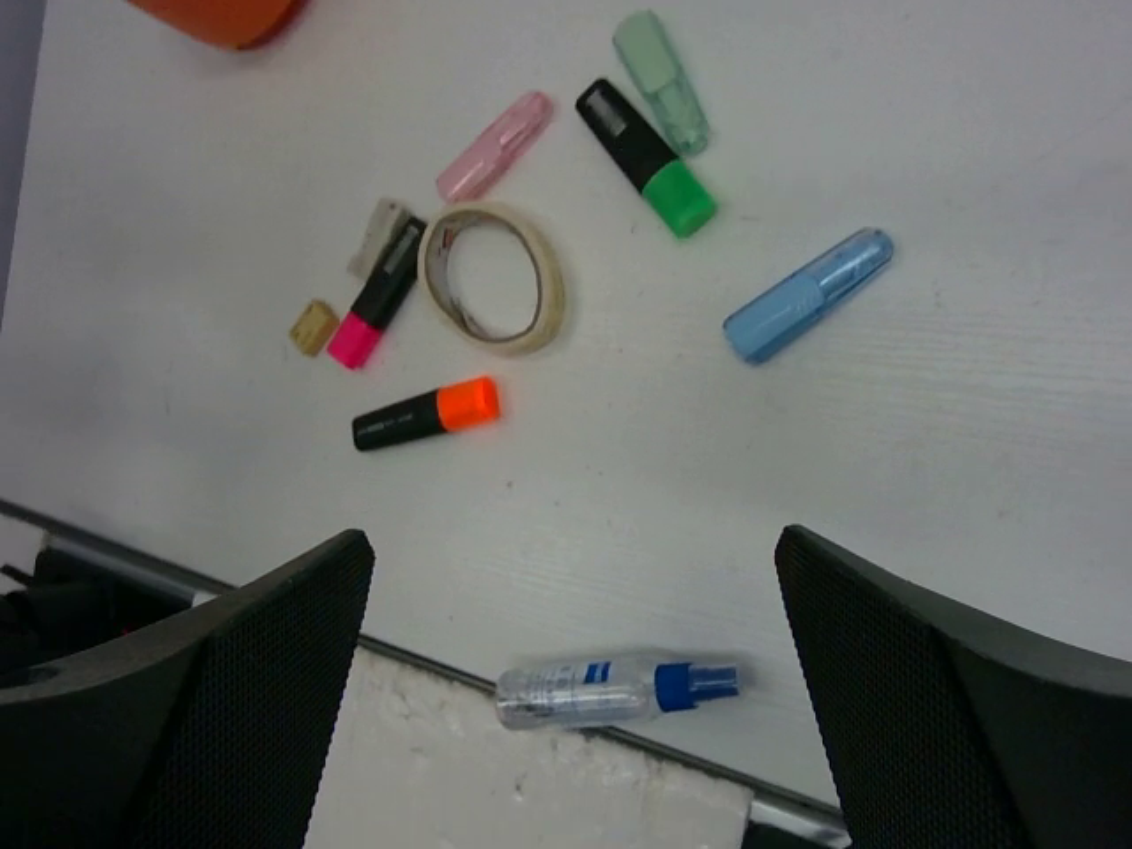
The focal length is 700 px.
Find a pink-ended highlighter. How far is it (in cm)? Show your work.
Location: (517, 128)
Edges: (446, 199), (549, 97)
Size in pixels = √((549 - 446)² + (199 - 97)²) = 145 px
True size ≈ 8.5 cm
Distance = focal length · true size / size in pixels = 700 · 8.5 / 145 = 41.0 cm
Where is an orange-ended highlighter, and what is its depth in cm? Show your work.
Location: (466, 405)
Edges: (419, 395), (431, 436)
Size in pixels = √((431 - 419)² + (436 - 395)²) = 43 px
True size ≈ 2.5 cm
Distance = focal length · true size / size in pixels = 700 · 2.5 / 43 = 40.7 cm
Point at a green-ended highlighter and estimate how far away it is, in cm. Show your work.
Location: (646, 160)
Edges: (625, 173), (661, 142)
Size in pixels = √((661 - 625)² + (173 - 142)²) = 48 px
True size ≈ 2.4 cm
Distance = focal length · true size / size in pixels = 700 · 2.4 / 48 = 35.0 cm
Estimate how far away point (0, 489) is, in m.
0.643
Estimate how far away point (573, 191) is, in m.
0.397
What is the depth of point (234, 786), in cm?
8.9
